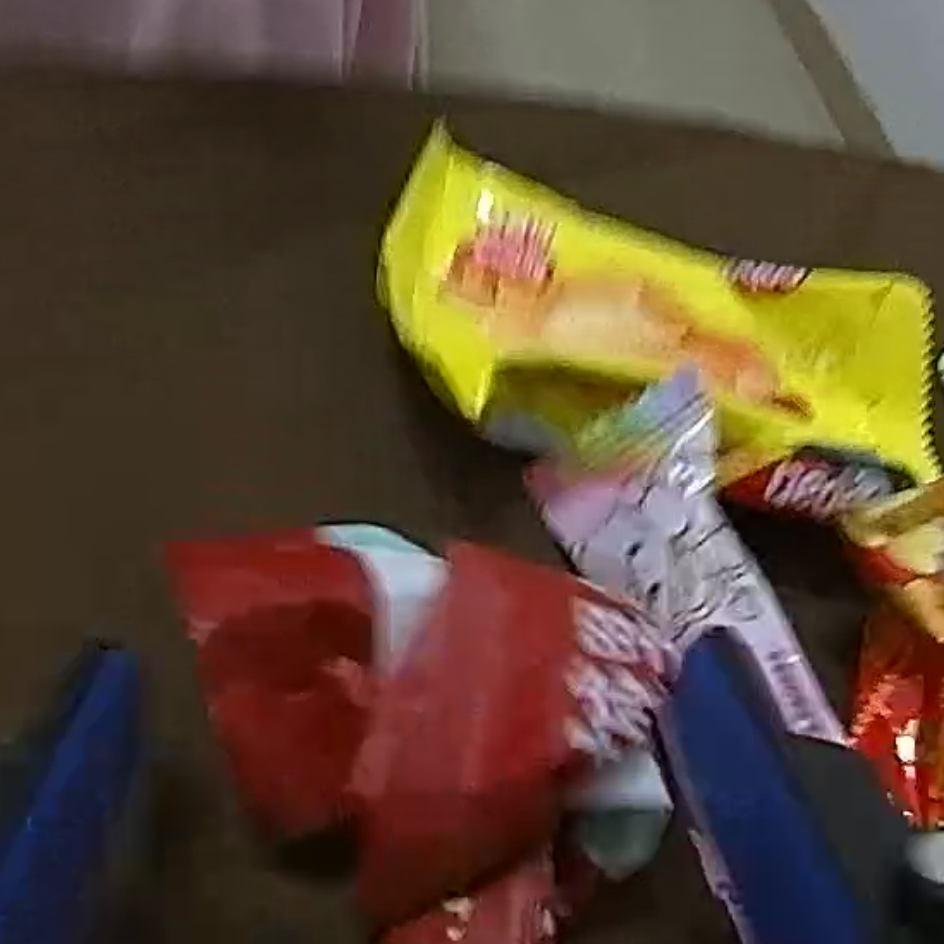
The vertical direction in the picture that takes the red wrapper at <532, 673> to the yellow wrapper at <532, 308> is up.
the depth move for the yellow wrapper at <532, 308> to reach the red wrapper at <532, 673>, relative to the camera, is closer
